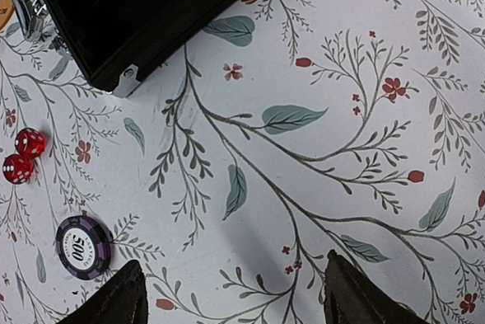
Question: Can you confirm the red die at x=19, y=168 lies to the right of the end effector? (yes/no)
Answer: no

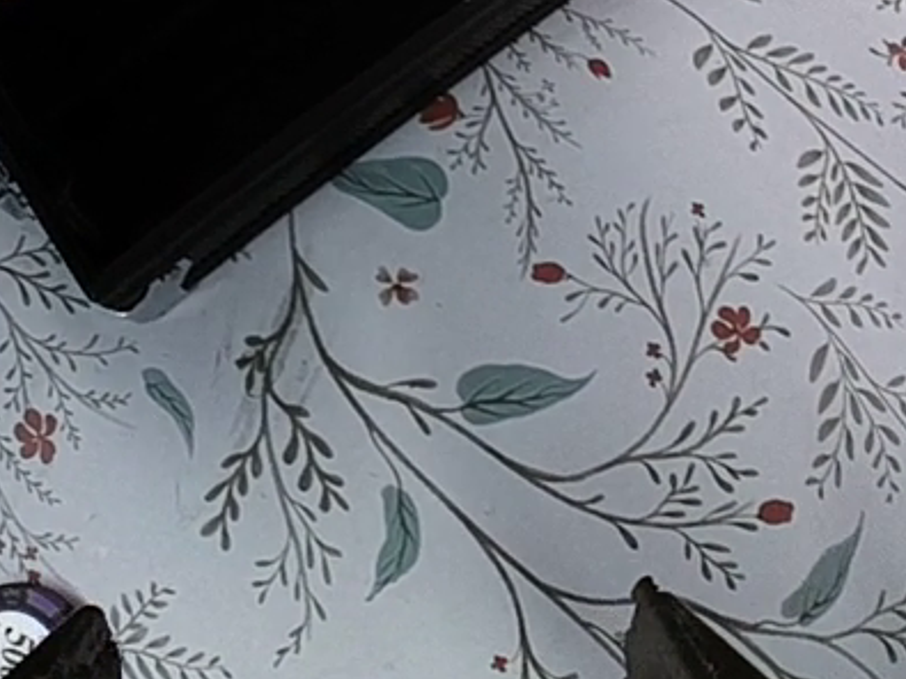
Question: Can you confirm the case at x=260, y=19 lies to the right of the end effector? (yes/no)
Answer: no

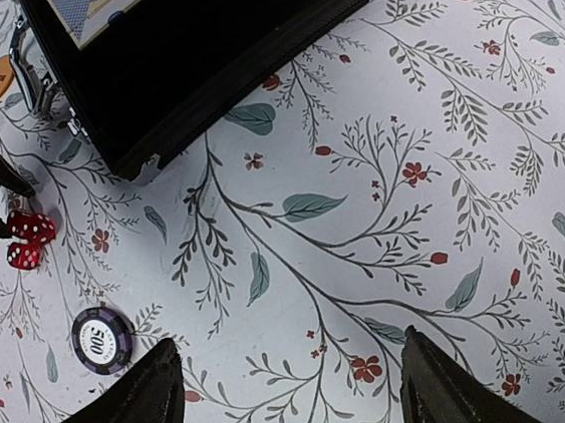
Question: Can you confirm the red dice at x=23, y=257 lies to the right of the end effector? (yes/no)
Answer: no

